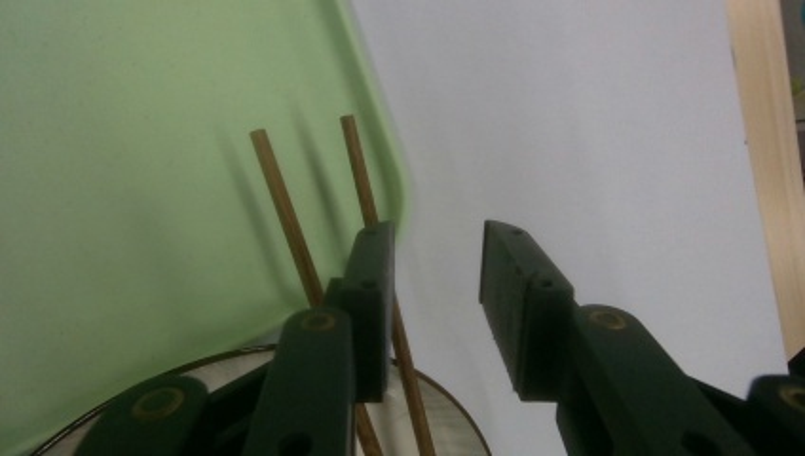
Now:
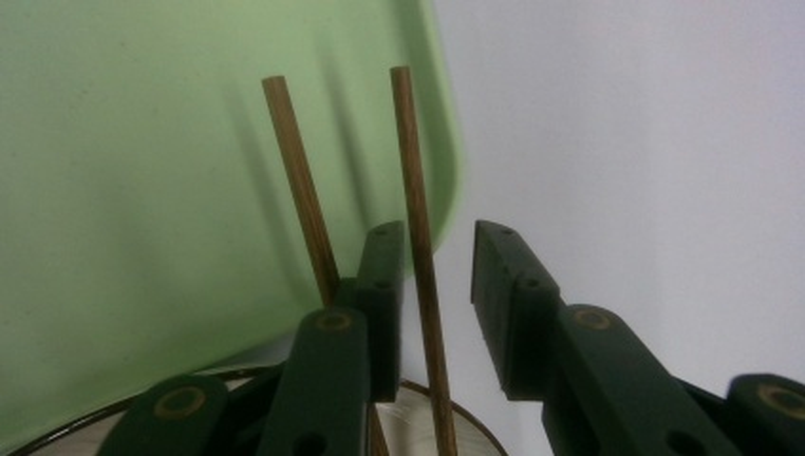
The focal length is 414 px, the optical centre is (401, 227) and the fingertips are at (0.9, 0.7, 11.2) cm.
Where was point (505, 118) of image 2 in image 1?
[443, 145]
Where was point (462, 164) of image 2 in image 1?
[410, 182]
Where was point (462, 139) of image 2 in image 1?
[408, 164]
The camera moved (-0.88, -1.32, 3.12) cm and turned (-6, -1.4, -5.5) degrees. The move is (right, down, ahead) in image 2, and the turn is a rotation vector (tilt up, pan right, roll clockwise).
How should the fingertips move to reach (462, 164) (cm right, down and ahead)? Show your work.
Match in image 1: (410, 182)
Lens distortion: small
Corrected for the turn = (410, 182) rotated by (6, 1.4, 5.5) degrees = (427, 139)
Disparity in x = 427 - 462 = -35 px
Pixels from centre = 427 - 401 = 26 px
Depth = (focal length × move right - pixels from centre × move ahead) / disparity = (414 × (-0.88) - 26 × 3.12) / (-35) = (-364.32 - 81.12) / (-35) = -445.44 / (-35) = 12.7 cm
Right of the camera = (x - centre x) × depth / focal length = (462 - 401) × 12.7 / 414 = 1.9 cm
Down from the camera = (y - centre y) × depth / focal length = (164 - 227) × 12.7 / 414 = -1.9 cm
From the fingertips = (right, down, depth) - fingertips = (1.9, -1.9, 12.7) - (0.9, 0.7, 11.2) = (1.0, -2.6, 1.5) cm
Would the fingertips close on that exact spot? no
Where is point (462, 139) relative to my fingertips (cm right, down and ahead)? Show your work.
Match in image 1: (408, 164)
Lens distortion: small
Corrected for the turn = (408, 164) rotated by (6, 1.4, 5.5) degrees = (427, 120)
Disparity in x = 427 - 462 = -35 px
Pixels from centre = 427 - 401 = 26 px
Depth = (focal length × move right - pixels from centre × move ahead) / disparity = (414 × (-0.88) - 26 × 3.12) / (-35) = (-364.32 - 81.12) / (-35) = -445.44 / (-35) = 12.7 cm
Right of the camera = (x - centre x) × depth / focal length = (462 - 401) × 12.7 / 414 = 1.9 cm
Down from the camera = (y - centre y) × depth / focal length = (139 - 227) × 12.7 / 414 = -2.7 cm
From the fingertips = (right, down, depth) - fingertips = (1.9, -2.7, 12.7) - (0.9, 0.7, 11.2) = (1.0, -3.4, 1.5) cm
Would the fingertips close on that exact spot? no
